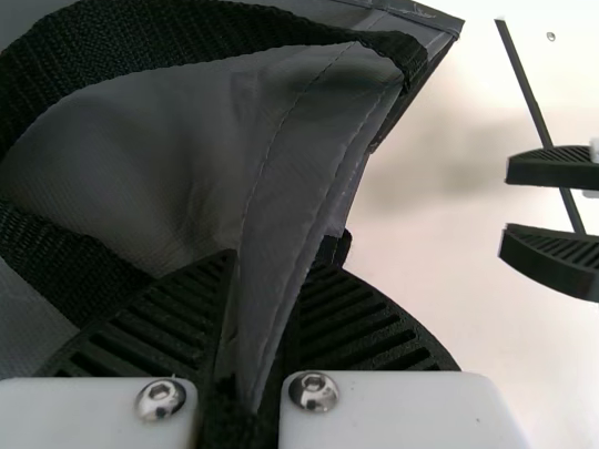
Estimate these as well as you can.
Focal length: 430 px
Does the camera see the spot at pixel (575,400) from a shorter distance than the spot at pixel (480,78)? yes
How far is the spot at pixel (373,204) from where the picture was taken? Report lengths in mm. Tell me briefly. The spot at pixel (373,204) sits about 390 mm away.
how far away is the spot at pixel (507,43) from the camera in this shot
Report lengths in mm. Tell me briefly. Around 530 mm.
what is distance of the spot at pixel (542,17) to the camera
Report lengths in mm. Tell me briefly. That's 560 mm.
